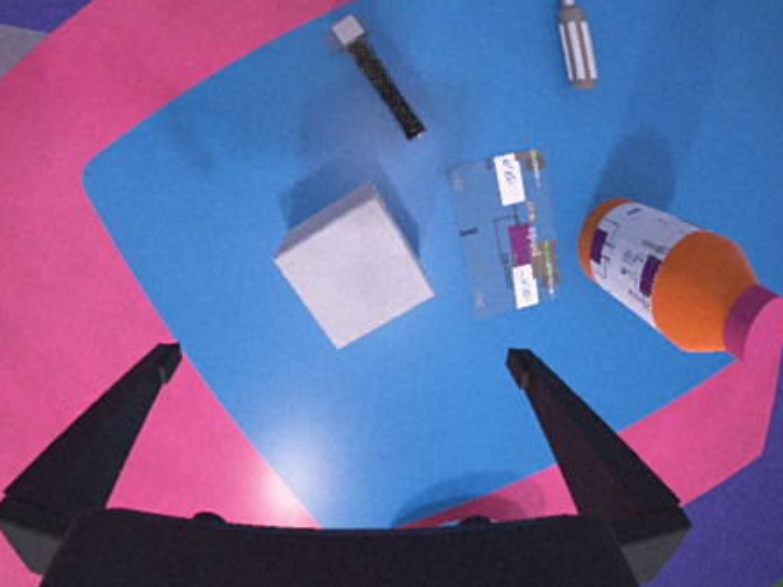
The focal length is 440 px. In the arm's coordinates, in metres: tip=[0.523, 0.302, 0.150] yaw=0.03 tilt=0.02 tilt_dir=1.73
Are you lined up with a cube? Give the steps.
Cube: at (352, 267)
Spot straight below the gripper: (345, 284)
Gap right in the picture ≈ 0.002 m
Gap up in the picture ≈ 0.008 m
Picture right, in the arm's axes = (cos(yaw), sin(yaw)) = (cos(0.03), sin(0.03)) = (1.000, 0.030)
Picture up, in the arm's axes = (-sin(yaw), cos(yaw)) = (-0.030, 1.000)
Move = gap right · picture right + gap up · picture up = 0.002 · (1.000, 0.030) + 0.008 · (-0.030, 1.000) = (0.002, 0.008) m
Goal = tip + move = (0.523, 0.302) + (0.002, 0.008) = (0.525, 0.310) m
Length of the move = √(0.002² + 0.008²) = 0.008 m
Lined up (within 0.02 m)? 0.008 < 0.02, so yes
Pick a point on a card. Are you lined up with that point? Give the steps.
Card: at (505, 232)
Spot straight below the gripper: (345, 284)
Gap right in the picture ≈ 0.083 m
Gap up in the picture ≈ 0.014 m
Picture right, in the arm's axes = (cos(yaw), sin(yaw)) = (cos(0.03), sin(0.03)) = (1.000, 0.030)
Picture up, in the arm's axes = (-sin(yaw), cos(yaw)) = (-0.030, 1.000)
Move = gap right · picture right + gap up · picture up = 0.083 · (1.000, 0.030) + 0.014 · (-0.030, 1.000) = (0.083, 0.016) m
Goal = tip + move = (0.523, 0.302) + (0.083, 0.016) = (0.606, 0.318) m
Length of the move = √(0.083² + 0.016²) = 0.085 m
Lined up (within 0.02 m)? 0.085 ≥ 0.02, so no
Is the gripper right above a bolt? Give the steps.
Bolt: at (372, 69)
Spot straight below the gripper: (345, 284)
Gap right in the picture ≈ 0.010 m
Gap up in the picture ≈ 0.092 m
Picture right, in the arm's axes = (cos(yaw), sin(yaw)) = (cos(0.03), sin(0.03)) = (1.000, 0.030)
Picture up, in the arm's axes = (-sin(yaw), cos(yaw)) = (-0.030, 1.000)
Move = gap right · picture right + gap up · picture up = 0.010 · (1.000, 0.030) + 0.092 · (-0.030, 1.000) = (0.007, 0.092) m
Goal = tip + move = (0.523, 0.302) + (0.007, 0.092) = (0.530, 0.394) m
Length of the move = √(0.007² + 0.092²) = 0.092 m
Lined up (within 0.02 m)? 0.092 ≥ 0.02, so no
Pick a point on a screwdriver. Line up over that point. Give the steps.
Screwdriver: at (575, 41)
Spot straight below the gripper: (345, 284)
Gap right in the picture ≈ 0.110 m
Gap up in the picture ≈ 0.118 m
Picture right, in the arm's axes = (cos(yaw), sin(yaw)) = (cos(0.03), sin(0.03)) = (1.000, 0.030)
Picture up, in the arm's axes = (-sin(yaw), cos(yaw)) = (-0.030, 1.000)
Move = gap right · picture right + gap up · picture up = 0.110 · (1.000, 0.030) + 0.118 · (-0.030, 1.000) = (0.106, 0.121) m
Goal = tip + move = (0.523, 0.302) + (0.106, 0.121) = (0.629, 0.423) m
Length of the move = √(0.106² + 0.121²) = 0.161 m
Already lined up (within 0.02 m)? 0.161 ≥ 0.02, so no
